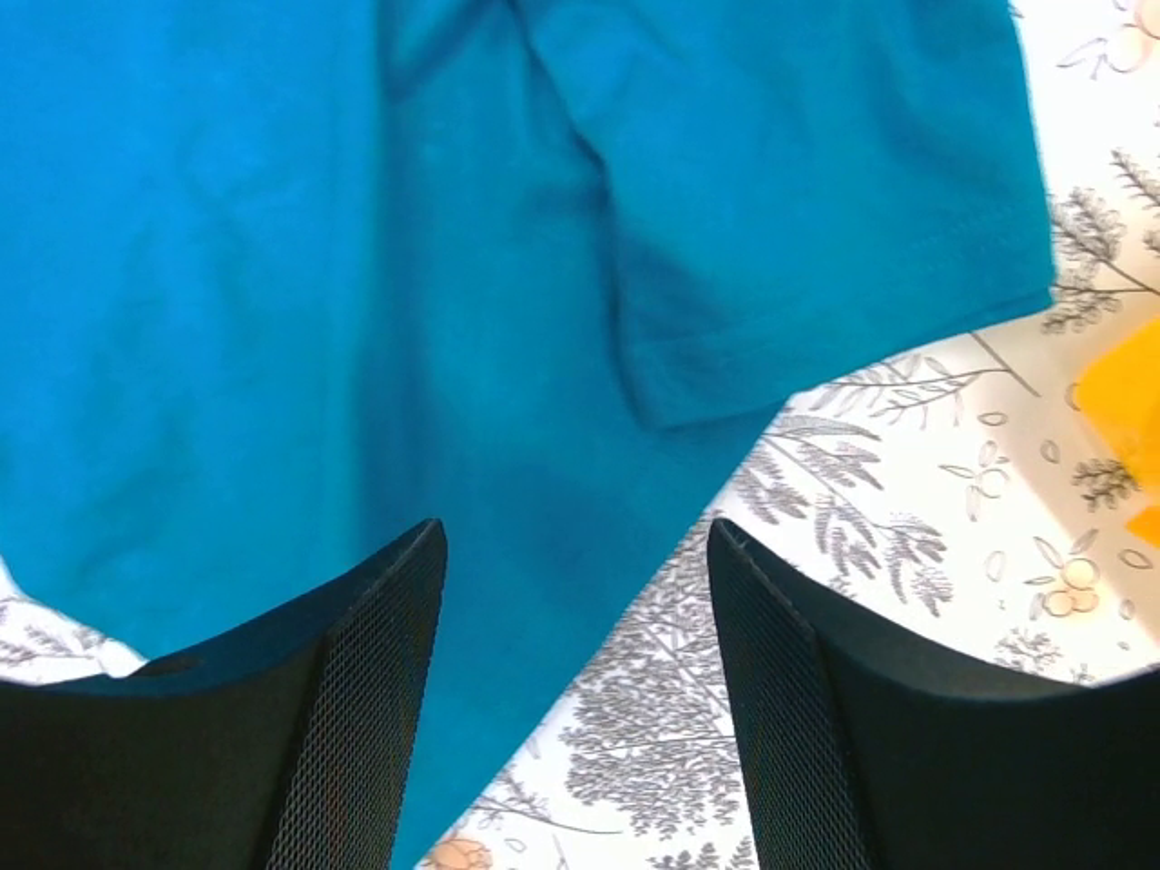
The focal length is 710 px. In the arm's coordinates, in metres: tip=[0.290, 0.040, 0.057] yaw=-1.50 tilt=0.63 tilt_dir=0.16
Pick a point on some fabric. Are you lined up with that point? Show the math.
Fabric: at (359, 267)
Spot straight below the gripper: (587, 471)
Gap right in the picture ≈ -0.059 m
Gap up in the picture ≈ 0.054 m
Picture right, in the arm's axes = (cos(yaw), sin(yaw)) = (cos(-1.50), sin(-1.50)) = (0.071, -0.997)
Picture up, in the arm's axes = (-sin(yaw), cos(yaw)) = (0.997, 0.071)
Move = gap right * picture right + gap up * picture up = -0.059 * (0.071, -0.997) + 0.054 * (0.997, 0.071) = (0.050, 0.063) m
New position = tip + move = (0.290, 0.040) + (0.050, 0.063) = (0.340, 0.103) m
Length of the move = sqrt(0.050^2 + 0.063^2) = 0.080 m
Lined up (within 0.02 m)? 0.080 >= 0.02, so no
